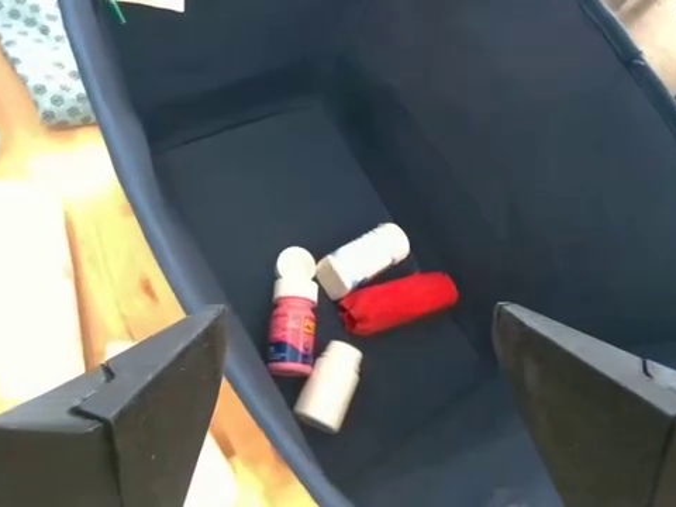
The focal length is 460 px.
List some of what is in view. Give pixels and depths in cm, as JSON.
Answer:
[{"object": "red bottle", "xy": [400, 303], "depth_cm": 41.5}]

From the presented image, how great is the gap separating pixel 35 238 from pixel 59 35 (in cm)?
20.3

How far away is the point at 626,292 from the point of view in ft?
1.052

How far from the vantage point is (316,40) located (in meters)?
0.417

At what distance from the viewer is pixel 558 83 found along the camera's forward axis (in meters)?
0.308

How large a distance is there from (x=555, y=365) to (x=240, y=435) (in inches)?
13.43

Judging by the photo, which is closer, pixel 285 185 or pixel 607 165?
pixel 607 165

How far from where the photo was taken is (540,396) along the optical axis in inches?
3.52

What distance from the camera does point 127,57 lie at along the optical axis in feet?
1.041

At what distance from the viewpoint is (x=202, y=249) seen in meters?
0.401

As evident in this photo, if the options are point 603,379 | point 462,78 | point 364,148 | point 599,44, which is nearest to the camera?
point 603,379

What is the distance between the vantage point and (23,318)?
311mm

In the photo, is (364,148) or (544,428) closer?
(544,428)

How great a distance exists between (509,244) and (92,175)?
1.208 ft

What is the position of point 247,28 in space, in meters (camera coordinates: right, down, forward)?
(-0.072, -0.178, 0.359)

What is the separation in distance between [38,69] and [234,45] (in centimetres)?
18.0

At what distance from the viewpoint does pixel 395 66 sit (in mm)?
411

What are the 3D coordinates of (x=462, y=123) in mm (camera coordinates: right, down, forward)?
(103, -108, 378)
